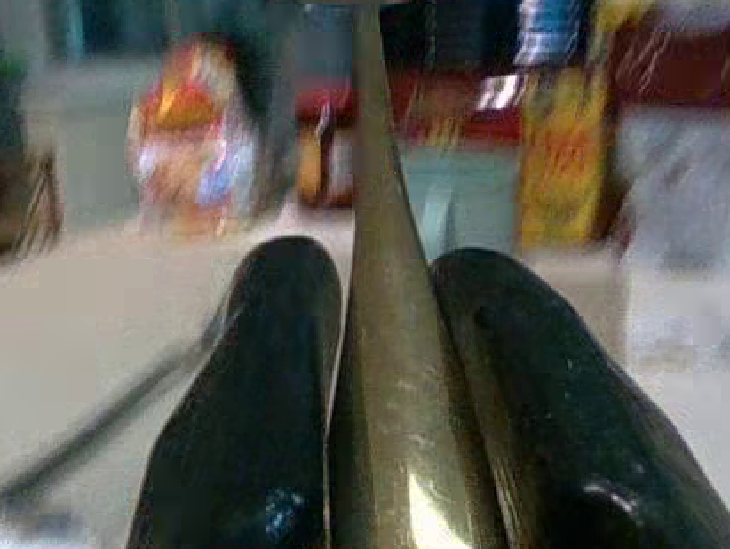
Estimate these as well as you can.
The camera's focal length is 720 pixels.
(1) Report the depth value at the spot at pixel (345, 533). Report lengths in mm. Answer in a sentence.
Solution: From the viewpoint of this photo, the spot at pixel (345, 533) is 73 mm away.
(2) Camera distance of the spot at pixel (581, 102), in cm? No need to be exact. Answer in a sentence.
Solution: The spot at pixel (581, 102) appears at a camera distance of 48 cm.
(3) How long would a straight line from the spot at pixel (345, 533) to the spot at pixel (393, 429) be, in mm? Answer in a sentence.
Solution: The spot at pixel (393, 429) lies at a distance from the spot at pixel (345, 533) of about 12 mm.
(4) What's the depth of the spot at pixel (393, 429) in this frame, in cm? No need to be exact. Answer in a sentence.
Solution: The depth of the spot at pixel (393, 429) is 8 cm.
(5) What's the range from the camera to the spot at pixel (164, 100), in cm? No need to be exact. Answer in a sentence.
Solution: The depth of the spot at pixel (164, 100) is 56 cm.
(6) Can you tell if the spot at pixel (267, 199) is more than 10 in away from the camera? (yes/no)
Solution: Yes.
